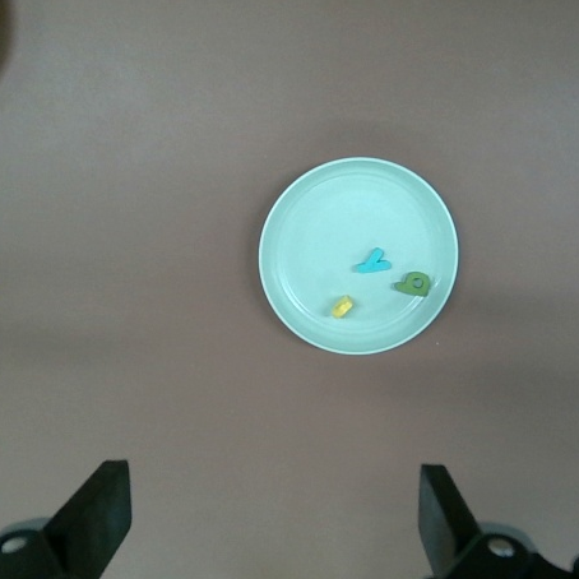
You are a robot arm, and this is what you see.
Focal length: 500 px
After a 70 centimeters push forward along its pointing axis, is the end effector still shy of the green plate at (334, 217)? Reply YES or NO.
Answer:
NO.
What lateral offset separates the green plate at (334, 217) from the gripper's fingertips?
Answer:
About 0.037 meters to the right.
